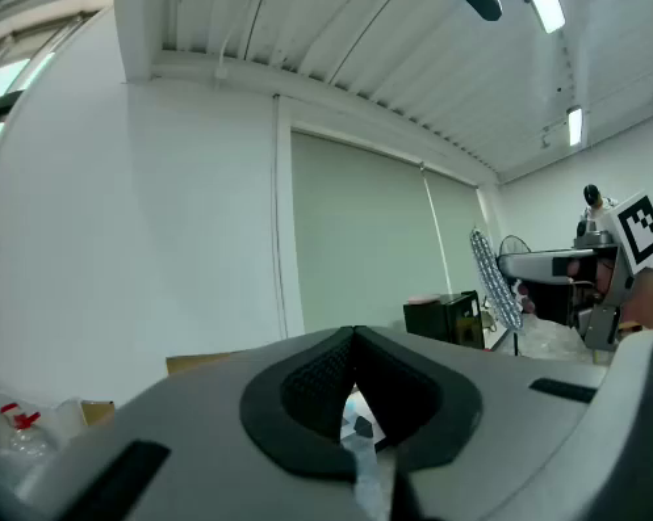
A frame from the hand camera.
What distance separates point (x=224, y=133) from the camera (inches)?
Depth: 40.1 in.
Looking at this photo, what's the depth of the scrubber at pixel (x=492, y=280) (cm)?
Around 17.5 cm.
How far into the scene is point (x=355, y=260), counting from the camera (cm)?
Somewhere near 152.5 cm.
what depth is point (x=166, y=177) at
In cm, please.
Point (x=166, y=177) sits about 85.5 cm away.
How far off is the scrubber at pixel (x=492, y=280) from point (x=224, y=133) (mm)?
Approximately 1425 mm.
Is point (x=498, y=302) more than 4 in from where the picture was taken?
Yep.
